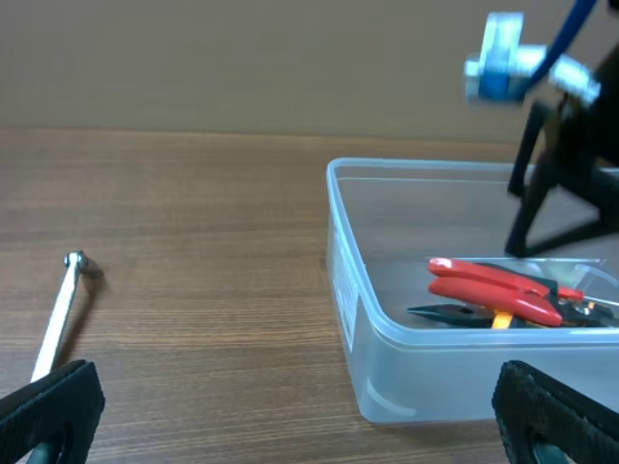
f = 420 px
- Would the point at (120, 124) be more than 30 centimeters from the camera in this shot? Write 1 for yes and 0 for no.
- 1
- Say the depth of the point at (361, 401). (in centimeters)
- ~25.8 centimeters
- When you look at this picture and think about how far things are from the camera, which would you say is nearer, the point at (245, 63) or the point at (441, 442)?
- the point at (441, 442)
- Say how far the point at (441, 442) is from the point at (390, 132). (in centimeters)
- ~46.8 centimeters
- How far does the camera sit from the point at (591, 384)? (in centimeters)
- ~23.9 centimeters
